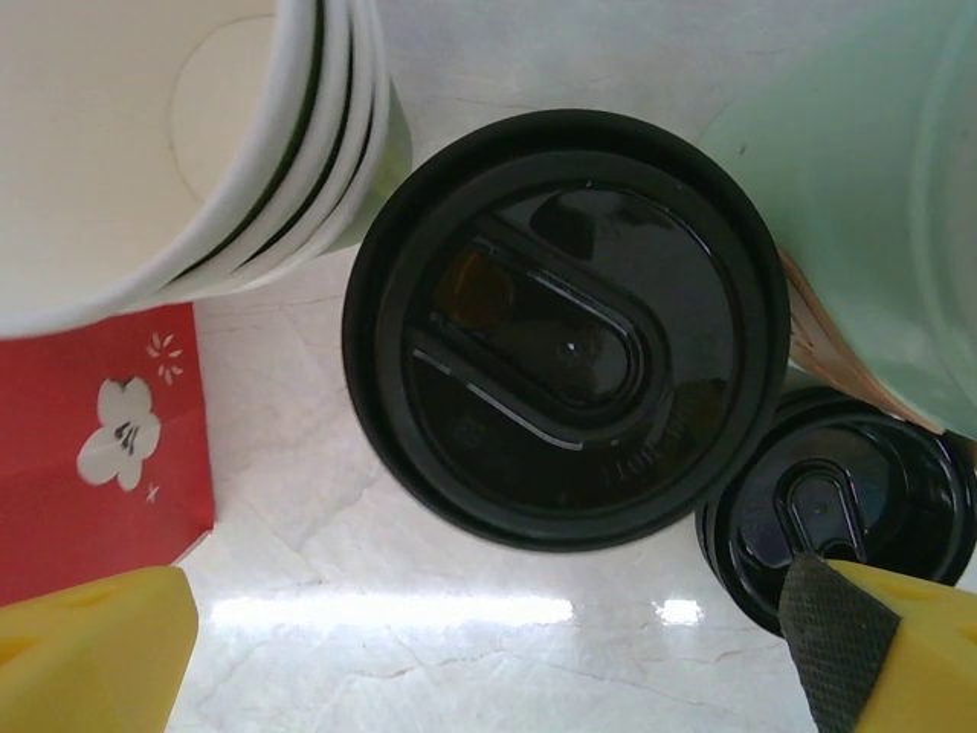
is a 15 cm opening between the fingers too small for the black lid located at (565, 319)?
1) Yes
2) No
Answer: 2) No
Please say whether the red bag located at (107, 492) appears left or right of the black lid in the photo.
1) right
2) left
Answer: 2) left
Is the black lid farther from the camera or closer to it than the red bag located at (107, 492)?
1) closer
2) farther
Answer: 1) closer
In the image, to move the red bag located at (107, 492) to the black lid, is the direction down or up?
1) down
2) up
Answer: 2) up
